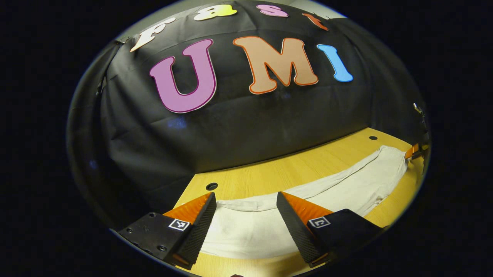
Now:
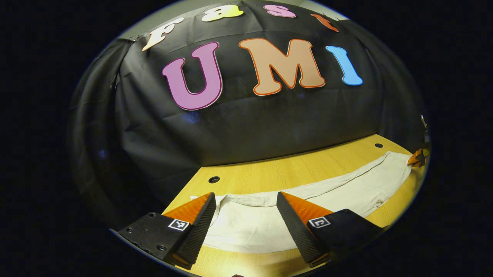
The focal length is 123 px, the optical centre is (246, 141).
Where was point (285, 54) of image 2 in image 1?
[279, 51]
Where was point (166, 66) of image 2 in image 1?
[155, 66]
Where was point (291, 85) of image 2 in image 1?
[286, 83]
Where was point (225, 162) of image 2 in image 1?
[220, 167]
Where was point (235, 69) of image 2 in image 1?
[230, 67]
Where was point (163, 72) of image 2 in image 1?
[151, 73]
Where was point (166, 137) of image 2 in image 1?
[156, 143]
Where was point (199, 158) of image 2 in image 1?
[192, 164]
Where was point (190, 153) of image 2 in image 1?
[183, 159]
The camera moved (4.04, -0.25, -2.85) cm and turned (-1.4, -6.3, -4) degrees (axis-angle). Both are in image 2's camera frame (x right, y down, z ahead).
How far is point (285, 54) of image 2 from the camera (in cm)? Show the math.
In image 1: (279, 51)
Lens distortion: too large to triangulate
Depth by eye ~ 35.4 cm
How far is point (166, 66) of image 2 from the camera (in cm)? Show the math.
In image 1: (155, 66)
Lens distortion: too large to triangulate
Depth by eye ~ 36.9 cm
